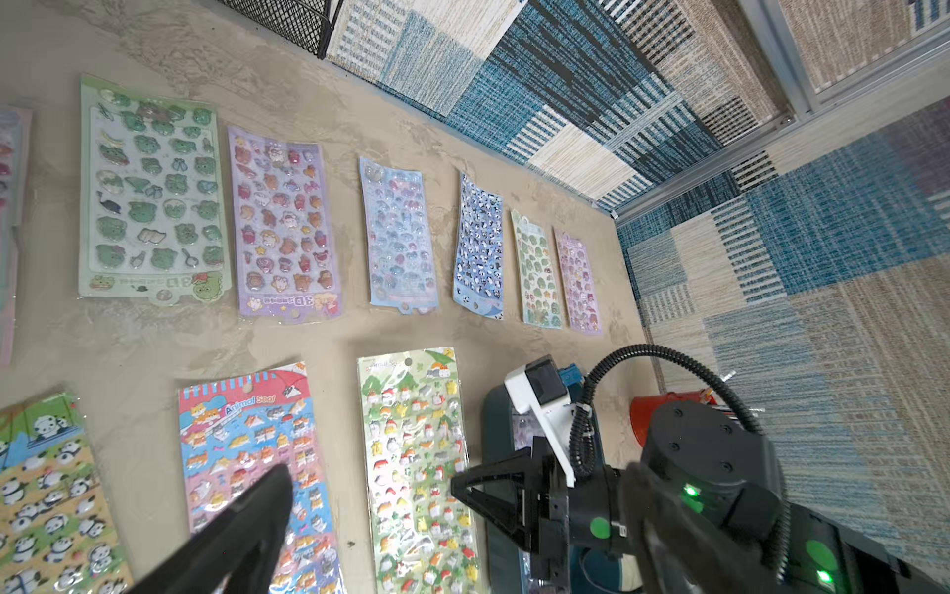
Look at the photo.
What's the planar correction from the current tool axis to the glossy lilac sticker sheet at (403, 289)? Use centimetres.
Left: 6.8 centimeters / down: 9.9 centimeters

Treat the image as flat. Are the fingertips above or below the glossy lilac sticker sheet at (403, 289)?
Below

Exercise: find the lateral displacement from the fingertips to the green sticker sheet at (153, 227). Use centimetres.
Left: 26.2 centimeters

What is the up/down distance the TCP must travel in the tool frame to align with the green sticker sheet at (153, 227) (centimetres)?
Up: 0.3 centimeters

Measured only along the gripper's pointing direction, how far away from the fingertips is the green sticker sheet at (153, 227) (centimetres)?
About 21.4 centimeters

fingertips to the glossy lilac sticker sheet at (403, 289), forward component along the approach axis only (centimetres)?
About 30.4 centimeters

